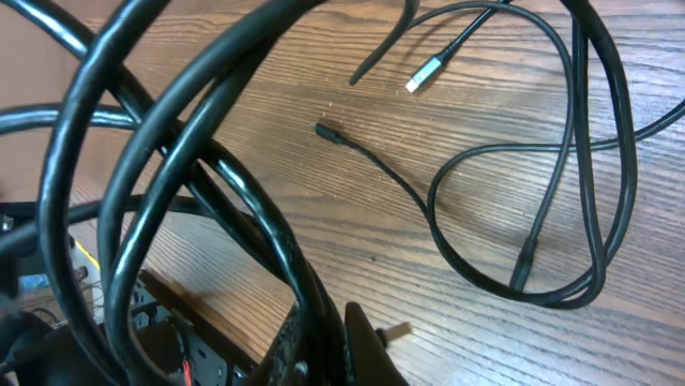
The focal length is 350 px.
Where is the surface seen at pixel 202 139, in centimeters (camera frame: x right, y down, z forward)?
(-3.0, -1.1, 7.7)

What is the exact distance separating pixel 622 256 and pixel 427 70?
0.16 m

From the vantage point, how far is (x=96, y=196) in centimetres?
63.1

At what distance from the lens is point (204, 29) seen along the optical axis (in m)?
0.41

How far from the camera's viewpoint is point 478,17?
229 millimetres

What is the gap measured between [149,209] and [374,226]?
221 mm

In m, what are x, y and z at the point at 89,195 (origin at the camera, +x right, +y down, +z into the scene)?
(-0.474, 0.009, 0.652)

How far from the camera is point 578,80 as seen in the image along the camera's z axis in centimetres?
19.9

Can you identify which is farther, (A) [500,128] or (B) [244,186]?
(A) [500,128]

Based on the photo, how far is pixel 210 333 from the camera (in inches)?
16.06

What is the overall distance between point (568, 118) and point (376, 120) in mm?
132

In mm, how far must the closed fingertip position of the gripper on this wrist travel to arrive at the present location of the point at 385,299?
198

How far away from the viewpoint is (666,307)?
182mm

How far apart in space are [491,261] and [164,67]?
0.47 m

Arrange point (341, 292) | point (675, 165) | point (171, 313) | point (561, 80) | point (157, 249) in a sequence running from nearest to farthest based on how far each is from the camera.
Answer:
point (675, 165) < point (561, 80) < point (341, 292) < point (171, 313) < point (157, 249)

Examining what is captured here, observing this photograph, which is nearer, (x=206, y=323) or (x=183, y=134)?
(x=183, y=134)

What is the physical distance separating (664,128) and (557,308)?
0.376ft

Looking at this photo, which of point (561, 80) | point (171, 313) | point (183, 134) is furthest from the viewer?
point (171, 313)

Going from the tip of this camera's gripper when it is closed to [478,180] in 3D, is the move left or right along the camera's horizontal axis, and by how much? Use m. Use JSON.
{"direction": "right", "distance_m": 0.095}

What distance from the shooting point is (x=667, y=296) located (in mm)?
182

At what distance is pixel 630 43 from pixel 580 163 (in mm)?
68

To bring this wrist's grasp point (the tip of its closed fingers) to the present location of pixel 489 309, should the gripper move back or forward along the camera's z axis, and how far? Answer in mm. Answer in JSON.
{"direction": "forward", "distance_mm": 140}

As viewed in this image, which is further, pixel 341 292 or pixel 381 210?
pixel 341 292

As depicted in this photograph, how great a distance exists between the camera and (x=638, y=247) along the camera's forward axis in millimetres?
187

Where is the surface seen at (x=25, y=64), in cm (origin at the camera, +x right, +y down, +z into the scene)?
(-62.1, -24.8, 68.0)

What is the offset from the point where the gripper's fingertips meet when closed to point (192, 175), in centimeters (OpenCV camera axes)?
(-3.4, -3.8, -1.4)

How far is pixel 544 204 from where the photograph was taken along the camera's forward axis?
21.2 cm
